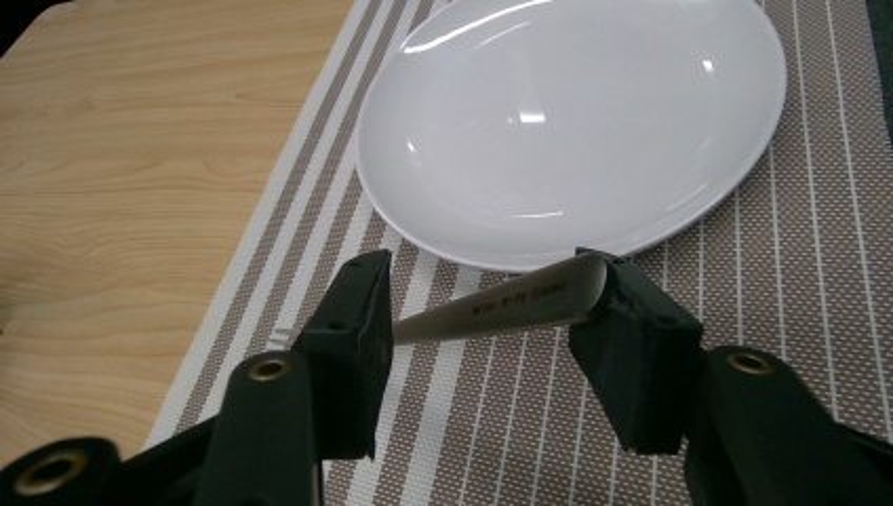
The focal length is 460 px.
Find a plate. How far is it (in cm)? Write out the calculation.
Position in the image: (569, 119)
Opposite edges: (359, 135), (769, 135)
Size in pixels = 769 - 359 = 410 px
True size ≈ 18.8 cm
Distance from the camera = focal length · true size / size in pixels = 460 · 18.8 / 410 = 21.1 cm
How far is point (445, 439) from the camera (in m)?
0.180
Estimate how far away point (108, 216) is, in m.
0.322
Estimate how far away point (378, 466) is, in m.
0.183
